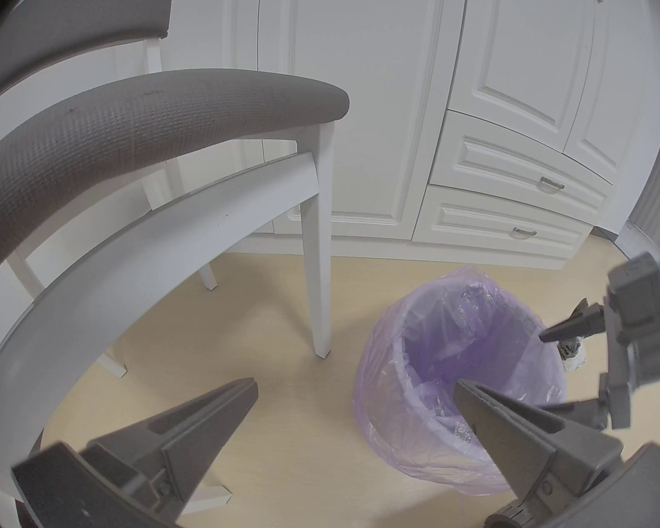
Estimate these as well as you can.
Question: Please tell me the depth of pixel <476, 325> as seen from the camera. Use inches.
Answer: 11.0

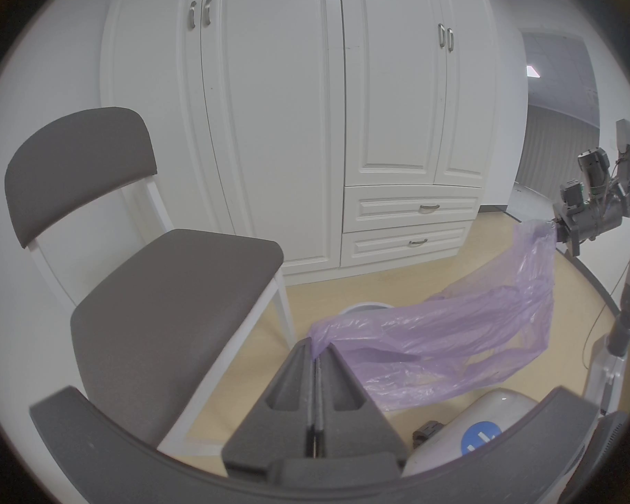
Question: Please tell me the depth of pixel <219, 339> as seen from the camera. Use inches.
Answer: 7.0

